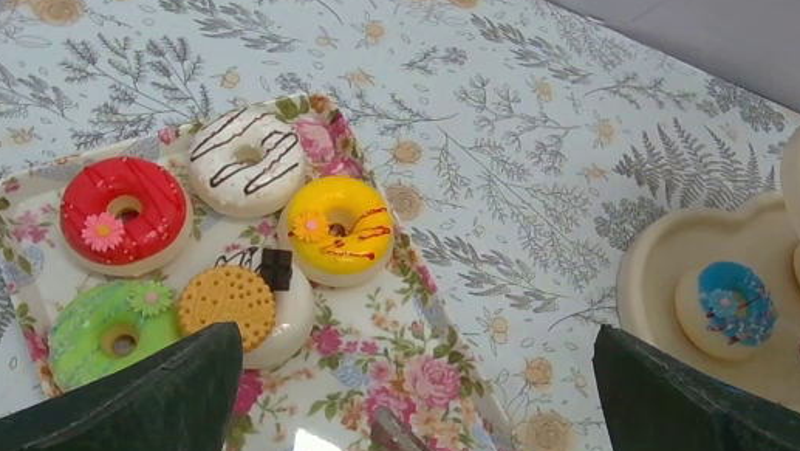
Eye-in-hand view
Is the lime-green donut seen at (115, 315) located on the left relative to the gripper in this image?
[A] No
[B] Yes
B
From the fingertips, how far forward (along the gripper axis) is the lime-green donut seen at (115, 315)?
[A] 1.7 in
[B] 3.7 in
B
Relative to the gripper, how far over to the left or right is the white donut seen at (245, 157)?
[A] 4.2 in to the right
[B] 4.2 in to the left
B
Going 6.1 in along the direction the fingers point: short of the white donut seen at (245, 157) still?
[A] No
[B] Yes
B
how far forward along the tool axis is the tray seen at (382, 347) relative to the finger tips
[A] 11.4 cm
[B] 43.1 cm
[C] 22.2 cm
A
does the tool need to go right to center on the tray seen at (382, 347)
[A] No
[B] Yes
A
